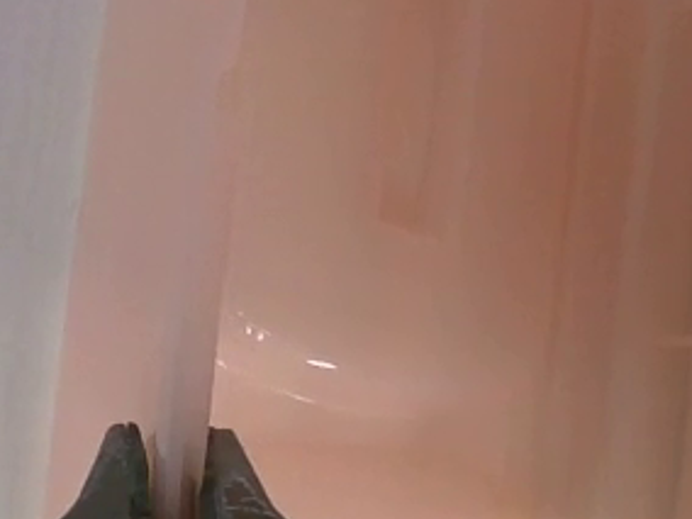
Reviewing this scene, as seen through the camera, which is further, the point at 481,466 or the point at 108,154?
the point at 481,466

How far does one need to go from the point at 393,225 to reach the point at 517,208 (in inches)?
2.01

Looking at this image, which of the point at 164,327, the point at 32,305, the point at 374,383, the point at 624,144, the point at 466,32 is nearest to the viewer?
the point at 32,305

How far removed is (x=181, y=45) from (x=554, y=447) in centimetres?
17.5

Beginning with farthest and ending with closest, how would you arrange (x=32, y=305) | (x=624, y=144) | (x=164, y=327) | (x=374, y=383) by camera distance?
(x=624, y=144), (x=374, y=383), (x=164, y=327), (x=32, y=305)

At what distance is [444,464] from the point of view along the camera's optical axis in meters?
0.28

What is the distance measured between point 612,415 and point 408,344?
3.53 inches

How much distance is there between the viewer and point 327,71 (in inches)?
10.45

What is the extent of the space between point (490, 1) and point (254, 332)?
0.436 feet

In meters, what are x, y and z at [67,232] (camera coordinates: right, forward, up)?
(-0.064, 0.212, 0.006)

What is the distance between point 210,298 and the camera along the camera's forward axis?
9.37 inches

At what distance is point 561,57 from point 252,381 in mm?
157

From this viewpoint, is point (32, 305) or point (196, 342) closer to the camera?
point (32, 305)

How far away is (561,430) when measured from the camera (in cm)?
31.8

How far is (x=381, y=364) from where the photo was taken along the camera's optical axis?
272 mm

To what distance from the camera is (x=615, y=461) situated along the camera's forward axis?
12.87 inches

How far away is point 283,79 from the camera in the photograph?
25.7 cm

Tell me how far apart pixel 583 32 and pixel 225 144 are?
148mm

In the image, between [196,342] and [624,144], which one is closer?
[196,342]

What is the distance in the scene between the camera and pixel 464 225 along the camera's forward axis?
0.29m

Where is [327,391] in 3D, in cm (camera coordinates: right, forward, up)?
(-0.5, 25.9, -3.6)

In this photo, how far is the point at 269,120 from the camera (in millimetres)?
253

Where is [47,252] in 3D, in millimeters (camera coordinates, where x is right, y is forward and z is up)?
(-67, 208, 2)
